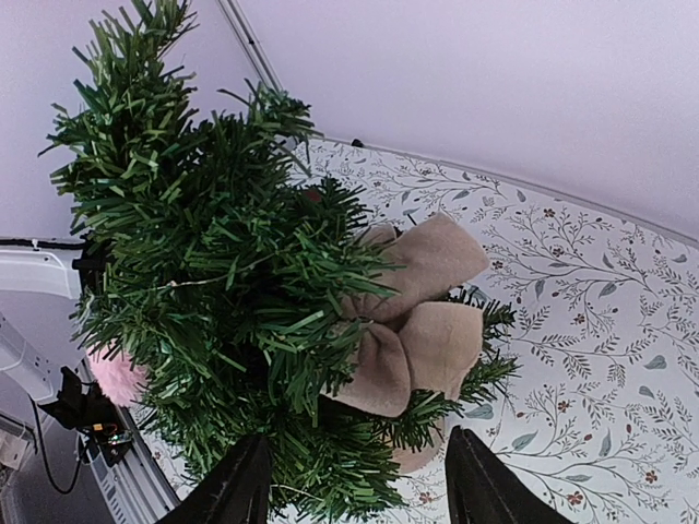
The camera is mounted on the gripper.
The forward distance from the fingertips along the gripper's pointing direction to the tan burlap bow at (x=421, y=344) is 6.4 cm.
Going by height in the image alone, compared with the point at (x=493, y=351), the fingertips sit lower.
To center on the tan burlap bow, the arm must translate right.
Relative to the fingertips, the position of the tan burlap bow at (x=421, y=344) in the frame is higher.
